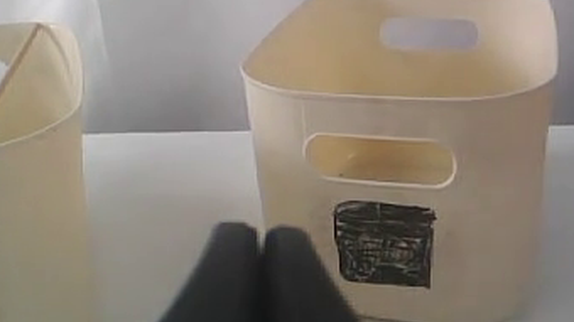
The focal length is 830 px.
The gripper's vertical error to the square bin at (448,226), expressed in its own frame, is 16.7 centimeters down.
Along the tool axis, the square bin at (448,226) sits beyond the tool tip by 28.5 centimeters.
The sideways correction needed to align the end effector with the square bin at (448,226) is 10.5 centimeters to the right.
